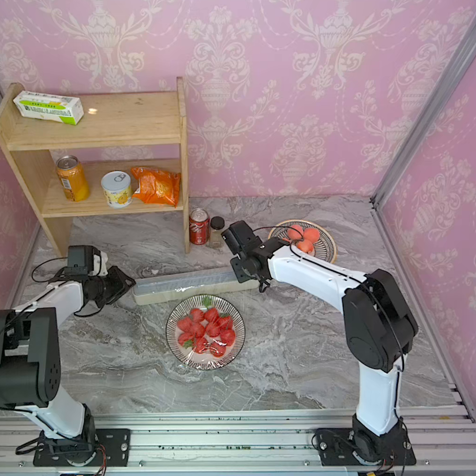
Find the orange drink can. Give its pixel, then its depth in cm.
(73, 176), 85.5 cm
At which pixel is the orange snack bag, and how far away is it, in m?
(155, 187), 0.898 m
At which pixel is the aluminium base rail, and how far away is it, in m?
(281, 450), 0.766 m
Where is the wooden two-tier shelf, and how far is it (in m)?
(28, 142), 0.745 m
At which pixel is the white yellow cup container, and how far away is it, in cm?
(118, 187), 88.0 cm
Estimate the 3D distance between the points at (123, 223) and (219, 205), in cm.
33.6
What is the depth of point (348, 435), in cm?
76.1
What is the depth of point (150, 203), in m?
0.918
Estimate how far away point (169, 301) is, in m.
0.932
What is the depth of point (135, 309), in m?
0.968
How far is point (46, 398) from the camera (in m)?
0.466
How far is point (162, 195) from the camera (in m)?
0.896
